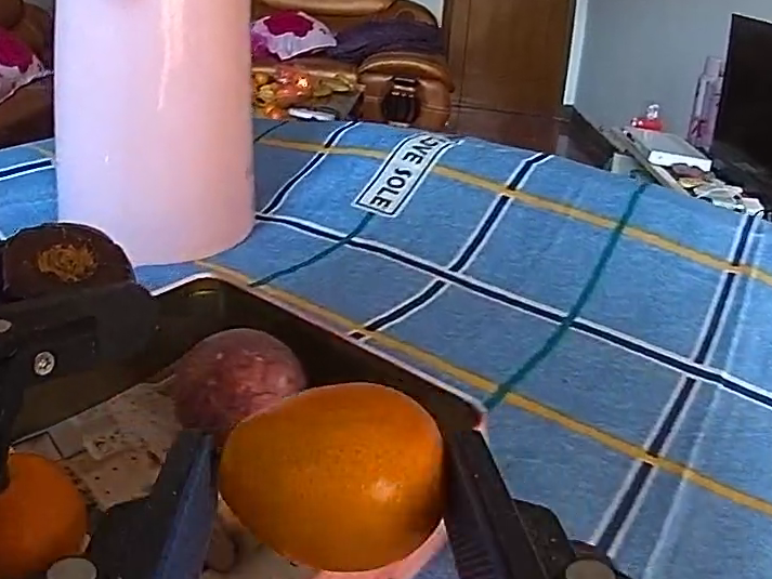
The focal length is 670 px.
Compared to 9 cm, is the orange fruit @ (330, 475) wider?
no
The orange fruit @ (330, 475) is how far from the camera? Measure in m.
Estimated at 0.103 m.
